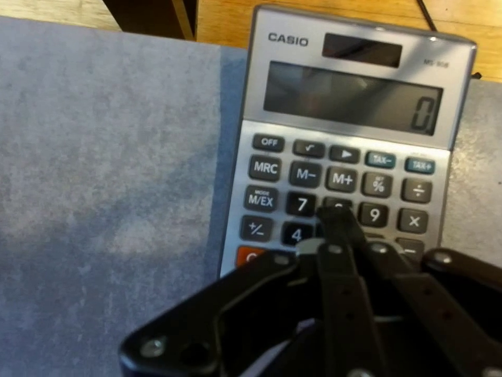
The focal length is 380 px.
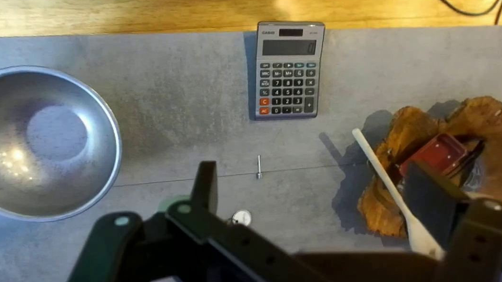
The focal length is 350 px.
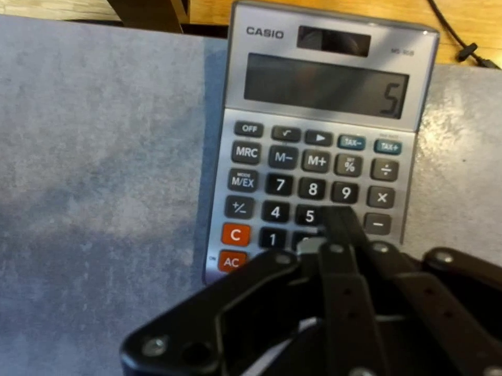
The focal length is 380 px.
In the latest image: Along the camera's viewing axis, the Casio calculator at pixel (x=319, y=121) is 19.5 cm out.
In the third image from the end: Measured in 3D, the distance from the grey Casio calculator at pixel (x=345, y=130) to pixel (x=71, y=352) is 16.8 cm.
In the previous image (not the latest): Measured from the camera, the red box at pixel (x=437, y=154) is 56.4 cm away.
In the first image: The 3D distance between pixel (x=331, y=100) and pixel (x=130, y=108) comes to 9.9 cm.
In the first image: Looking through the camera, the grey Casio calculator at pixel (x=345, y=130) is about 18.0 cm away.
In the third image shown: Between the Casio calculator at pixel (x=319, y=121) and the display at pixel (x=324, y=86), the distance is 1.8 cm.
